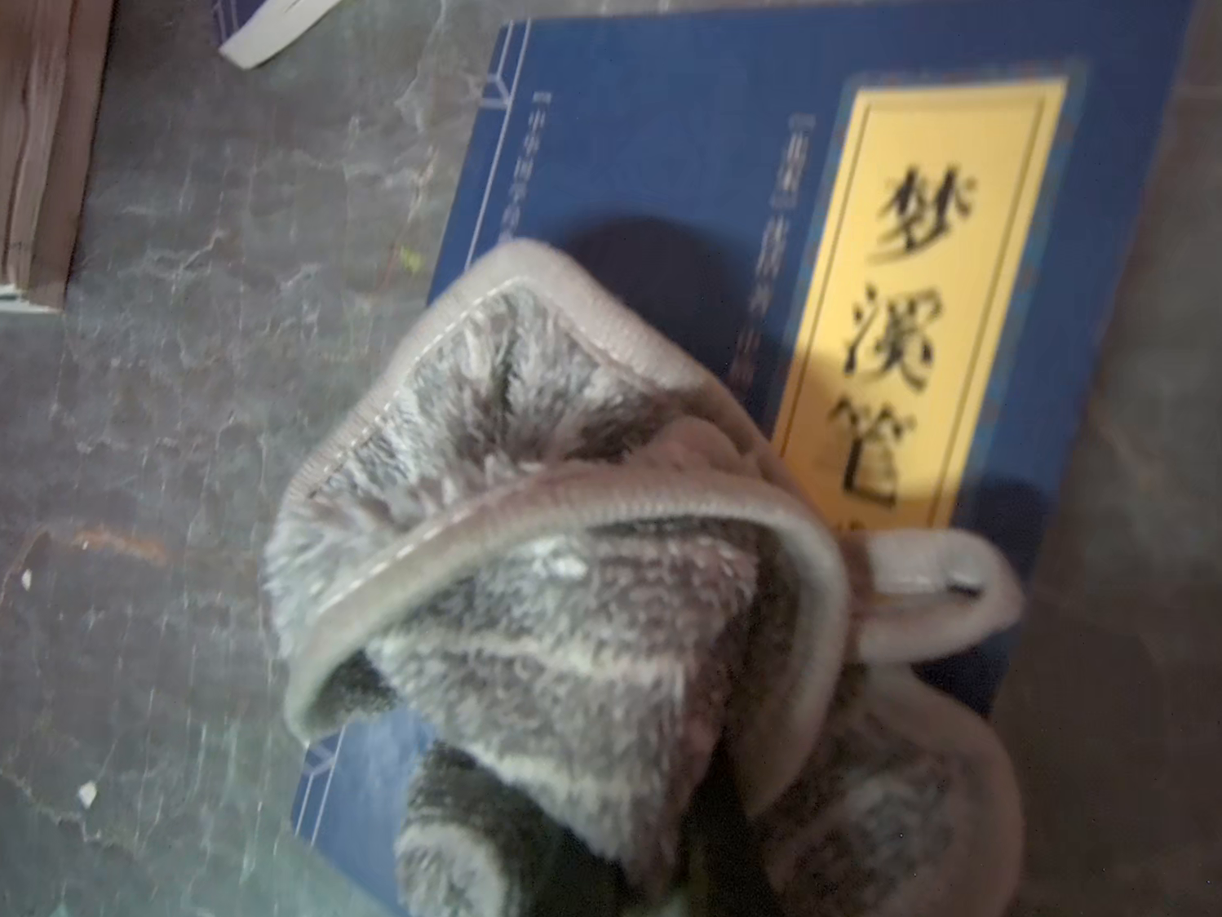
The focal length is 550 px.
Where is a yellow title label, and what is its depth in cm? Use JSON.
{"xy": [942, 160], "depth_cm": 8.9}
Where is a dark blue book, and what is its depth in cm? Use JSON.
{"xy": [844, 187], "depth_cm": 9.7}
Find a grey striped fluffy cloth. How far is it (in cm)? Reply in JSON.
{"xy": [556, 560], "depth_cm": 6.6}
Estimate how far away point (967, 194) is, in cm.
8.7
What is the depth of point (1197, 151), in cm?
9.0
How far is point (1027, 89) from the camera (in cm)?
8.4
